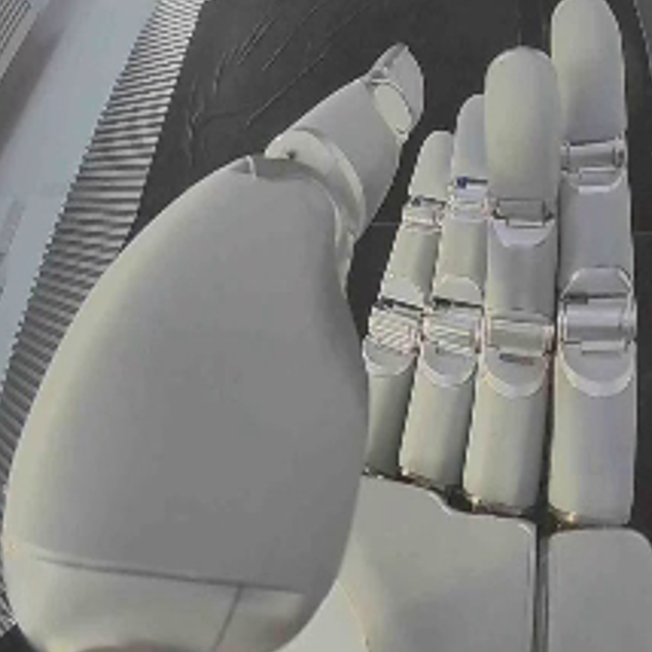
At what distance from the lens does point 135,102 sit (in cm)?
109.6

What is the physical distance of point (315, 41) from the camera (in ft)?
3.095

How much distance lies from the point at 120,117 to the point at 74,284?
0.443 metres

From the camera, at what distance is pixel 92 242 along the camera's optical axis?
100.1cm

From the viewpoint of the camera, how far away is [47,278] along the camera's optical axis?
104.1 cm

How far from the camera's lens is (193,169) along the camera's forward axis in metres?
0.929

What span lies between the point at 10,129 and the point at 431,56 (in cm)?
164.6

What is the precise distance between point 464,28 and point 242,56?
588mm

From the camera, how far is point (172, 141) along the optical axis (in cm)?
98.0

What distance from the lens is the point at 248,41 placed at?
101.7 cm

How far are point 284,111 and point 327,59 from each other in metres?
0.157

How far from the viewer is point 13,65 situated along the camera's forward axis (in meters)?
1.321

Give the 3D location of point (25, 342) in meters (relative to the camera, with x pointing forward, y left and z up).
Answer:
(1.022, 0.866, -0.071)

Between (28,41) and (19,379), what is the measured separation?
4.046 ft

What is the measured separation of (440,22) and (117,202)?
0.915 m

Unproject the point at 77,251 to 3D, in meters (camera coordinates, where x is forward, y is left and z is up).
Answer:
(1.012, 0.685, 0.145)

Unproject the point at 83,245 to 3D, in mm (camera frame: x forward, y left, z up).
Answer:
(1010, 665, 158)

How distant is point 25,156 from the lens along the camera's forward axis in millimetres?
1279
